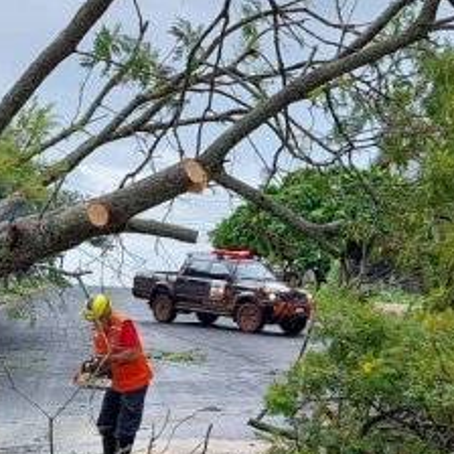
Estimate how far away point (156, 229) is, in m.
5.973
